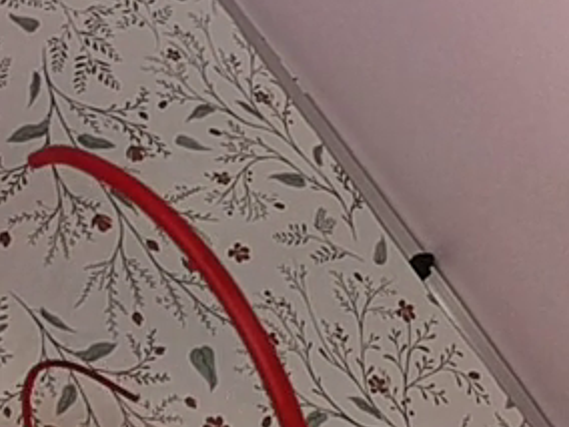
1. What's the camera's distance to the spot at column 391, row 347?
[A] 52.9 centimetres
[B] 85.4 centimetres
A
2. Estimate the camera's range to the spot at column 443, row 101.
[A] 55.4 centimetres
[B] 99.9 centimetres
A
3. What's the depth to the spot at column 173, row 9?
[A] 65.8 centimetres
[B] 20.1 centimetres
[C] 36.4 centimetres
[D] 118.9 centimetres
A
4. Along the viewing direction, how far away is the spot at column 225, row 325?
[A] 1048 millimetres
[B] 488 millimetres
B
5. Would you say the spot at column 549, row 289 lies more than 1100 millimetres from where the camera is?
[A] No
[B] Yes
A
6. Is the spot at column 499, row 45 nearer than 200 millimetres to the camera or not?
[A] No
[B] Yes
A
